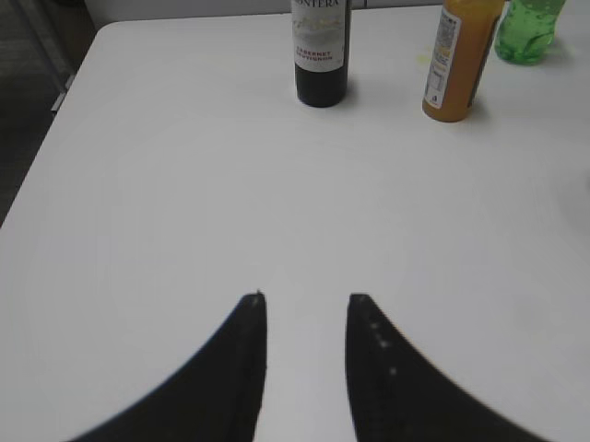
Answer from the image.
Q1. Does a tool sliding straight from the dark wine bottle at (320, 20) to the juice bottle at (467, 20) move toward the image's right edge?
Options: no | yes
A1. yes

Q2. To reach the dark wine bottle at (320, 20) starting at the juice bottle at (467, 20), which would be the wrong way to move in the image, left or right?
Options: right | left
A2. right

